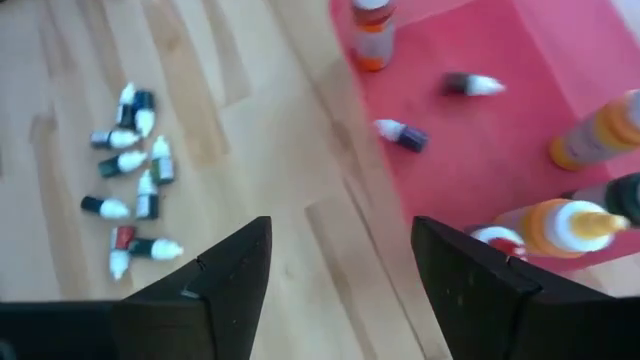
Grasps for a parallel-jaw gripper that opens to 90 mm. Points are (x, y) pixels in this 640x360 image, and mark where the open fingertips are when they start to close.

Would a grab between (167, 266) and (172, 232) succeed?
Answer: Yes

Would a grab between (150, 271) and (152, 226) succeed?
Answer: Yes

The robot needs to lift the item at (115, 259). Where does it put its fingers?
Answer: [[112, 287], [177, 225]]

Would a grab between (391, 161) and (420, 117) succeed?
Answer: Yes

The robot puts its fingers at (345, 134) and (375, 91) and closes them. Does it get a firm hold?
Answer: No

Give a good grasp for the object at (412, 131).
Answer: [[389, 154], [409, 119]]

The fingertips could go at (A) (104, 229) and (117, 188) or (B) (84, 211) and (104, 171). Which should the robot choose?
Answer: A

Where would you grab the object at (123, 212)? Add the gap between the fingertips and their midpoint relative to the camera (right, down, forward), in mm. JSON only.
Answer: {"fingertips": [[104, 227], [116, 190]], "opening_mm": 39, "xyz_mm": [-208, 28, 323]}

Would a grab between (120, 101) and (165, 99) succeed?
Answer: Yes

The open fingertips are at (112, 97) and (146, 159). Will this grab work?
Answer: No

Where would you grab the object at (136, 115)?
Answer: [[92, 130], [166, 124]]

